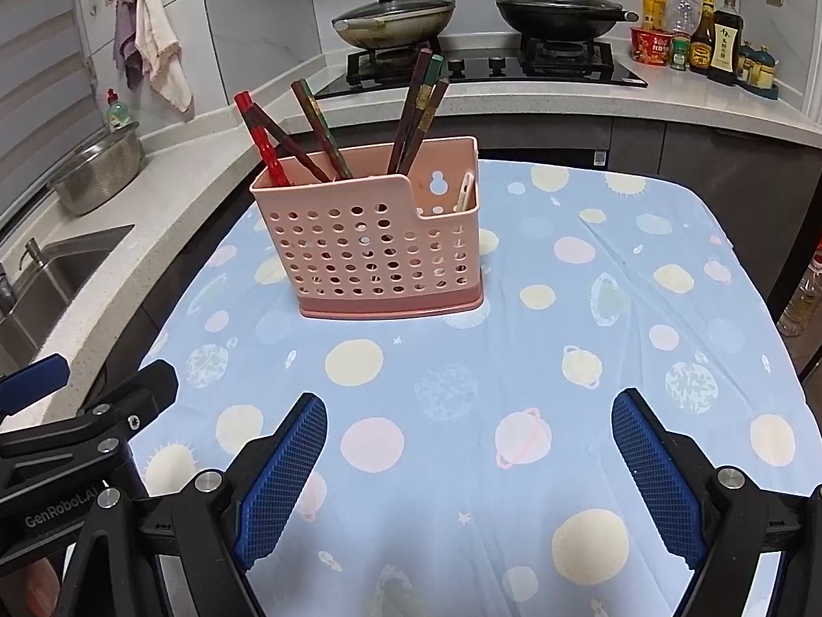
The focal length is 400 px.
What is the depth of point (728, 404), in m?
0.276
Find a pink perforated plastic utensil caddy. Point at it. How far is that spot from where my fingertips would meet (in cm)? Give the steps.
Where the fingertips would meet: at (474, 402), depth ≈ 12.9 cm
Pink perforated plastic utensil caddy: at (359, 252), depth ≈ 32.1 cm
Forward = object depth − fingertip depth = 32.1 − 12.9 = 19.2 cm
Right of the fingertips ≈ -9.4 cm
Down from the fingertips ≈ -6.9 cm
Distance = √(forward² + right² + down²) = √(19.2² + (-9.4)² + (-6.9)²) = 22.5 cm
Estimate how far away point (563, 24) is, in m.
0.758
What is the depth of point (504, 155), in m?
0.786
